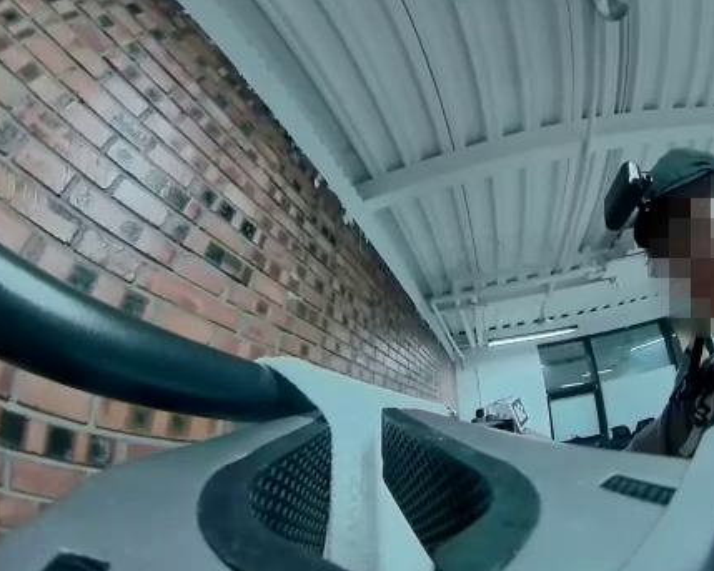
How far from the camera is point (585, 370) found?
10.196 feet

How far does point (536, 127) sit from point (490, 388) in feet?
11.818

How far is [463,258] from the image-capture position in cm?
227.4

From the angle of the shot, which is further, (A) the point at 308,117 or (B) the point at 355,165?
(B) the point at 355,165

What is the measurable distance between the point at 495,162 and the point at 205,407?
1553 mm

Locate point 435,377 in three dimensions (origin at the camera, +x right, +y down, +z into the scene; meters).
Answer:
(0.775, 0.912, 2.352)

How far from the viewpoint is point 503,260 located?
224.0cm

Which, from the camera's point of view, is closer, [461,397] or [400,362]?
[400,362]

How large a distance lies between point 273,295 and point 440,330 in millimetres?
2489

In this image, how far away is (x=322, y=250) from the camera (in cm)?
93.8

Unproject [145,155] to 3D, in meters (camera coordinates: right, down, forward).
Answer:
(-0.428, -0.263, 0.391)

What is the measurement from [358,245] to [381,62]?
0.919 m

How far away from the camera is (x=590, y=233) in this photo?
70.11 inches

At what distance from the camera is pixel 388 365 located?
1.321m

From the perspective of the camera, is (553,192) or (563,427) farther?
(563,427)

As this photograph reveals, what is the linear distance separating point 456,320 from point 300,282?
9.931 feet

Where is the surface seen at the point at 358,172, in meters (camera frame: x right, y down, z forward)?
(0.009, -0.741, 1.566)

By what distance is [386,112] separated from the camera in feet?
3.932

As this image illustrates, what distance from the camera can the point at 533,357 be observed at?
336.8cm

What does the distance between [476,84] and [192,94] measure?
125.7cm

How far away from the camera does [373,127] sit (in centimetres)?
128.3

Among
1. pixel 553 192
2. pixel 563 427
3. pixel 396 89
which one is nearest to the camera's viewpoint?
pixel 396 89

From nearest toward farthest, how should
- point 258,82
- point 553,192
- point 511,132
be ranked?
1. point 258,82
2. point 511,132
3. point 553,192
